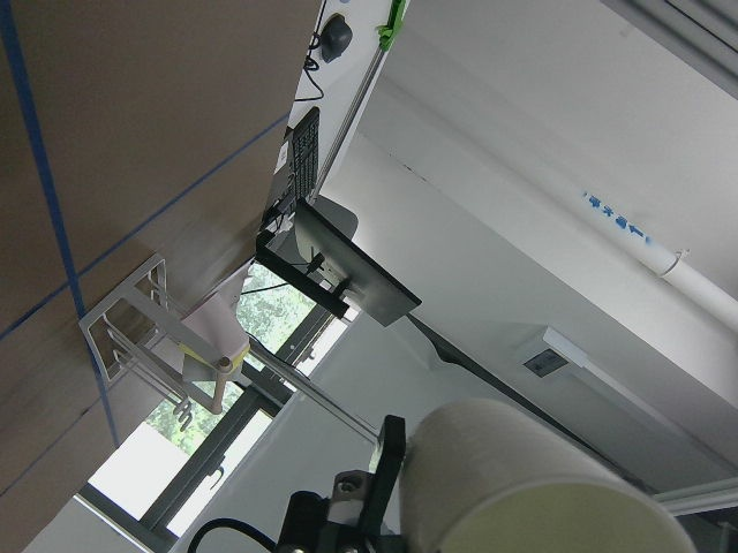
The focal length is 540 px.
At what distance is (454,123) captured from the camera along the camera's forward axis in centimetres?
258.0

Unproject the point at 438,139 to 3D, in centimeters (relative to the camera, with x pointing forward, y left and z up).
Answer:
(254.3, -32.8, 66.3)

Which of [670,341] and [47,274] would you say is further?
[670,341]

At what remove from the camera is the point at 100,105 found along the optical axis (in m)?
0.432

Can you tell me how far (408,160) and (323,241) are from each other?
1404mm

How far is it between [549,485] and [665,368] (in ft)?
8.497

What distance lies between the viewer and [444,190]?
241.6cm

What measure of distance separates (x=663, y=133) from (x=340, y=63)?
1885mm

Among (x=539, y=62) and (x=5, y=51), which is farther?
(x=539, y=62)

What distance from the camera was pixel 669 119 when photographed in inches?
93.64

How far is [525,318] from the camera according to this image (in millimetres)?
2675

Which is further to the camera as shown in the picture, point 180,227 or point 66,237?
point 180,227

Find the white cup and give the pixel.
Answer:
(518, 485)

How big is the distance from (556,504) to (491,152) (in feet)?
8.256

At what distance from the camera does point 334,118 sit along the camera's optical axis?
4.592ft

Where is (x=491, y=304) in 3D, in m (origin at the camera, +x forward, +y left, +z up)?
(2.738, -0.624, -0.129)

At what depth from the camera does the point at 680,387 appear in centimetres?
245.2

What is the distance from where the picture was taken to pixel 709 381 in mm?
2384
